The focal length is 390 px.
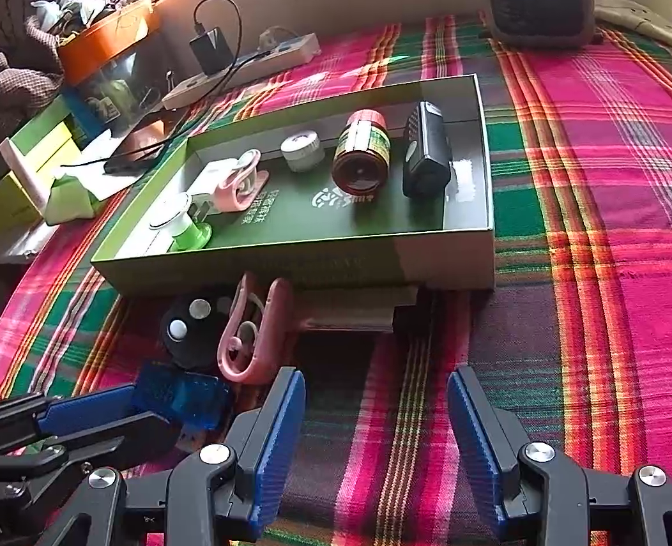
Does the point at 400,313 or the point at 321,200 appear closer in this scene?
the point at 400,313

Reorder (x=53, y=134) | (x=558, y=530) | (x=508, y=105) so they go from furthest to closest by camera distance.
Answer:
(x=53, y=134)
(x=508, y=105)
(x=558, y=530)

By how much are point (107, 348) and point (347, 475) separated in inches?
7.22

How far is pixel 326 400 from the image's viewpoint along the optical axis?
0.152 m

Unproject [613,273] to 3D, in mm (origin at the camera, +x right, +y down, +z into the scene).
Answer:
(119, 0, 139)

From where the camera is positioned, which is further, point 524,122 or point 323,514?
point 524,122

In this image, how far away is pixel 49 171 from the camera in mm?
519

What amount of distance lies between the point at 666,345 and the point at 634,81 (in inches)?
10.23

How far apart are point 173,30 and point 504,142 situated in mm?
723

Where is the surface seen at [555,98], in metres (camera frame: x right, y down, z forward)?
(0.162, -0.134, 0.242)

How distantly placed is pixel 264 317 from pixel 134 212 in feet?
0.560

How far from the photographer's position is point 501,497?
0.065m

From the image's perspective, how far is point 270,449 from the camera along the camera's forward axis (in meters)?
0.083

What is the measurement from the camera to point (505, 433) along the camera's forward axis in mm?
80

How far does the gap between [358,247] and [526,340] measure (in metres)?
0.076

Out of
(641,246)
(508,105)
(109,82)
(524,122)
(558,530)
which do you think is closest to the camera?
(558,530)

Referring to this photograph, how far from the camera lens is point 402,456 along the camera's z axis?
126 mm

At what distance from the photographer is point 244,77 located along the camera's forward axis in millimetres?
499

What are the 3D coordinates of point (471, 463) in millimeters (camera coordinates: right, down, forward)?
(32, 47, 84)

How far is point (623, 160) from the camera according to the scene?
178 mm

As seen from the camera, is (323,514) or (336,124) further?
(336,124)

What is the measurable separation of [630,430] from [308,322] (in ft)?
0.451

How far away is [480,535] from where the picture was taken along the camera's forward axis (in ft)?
0.322
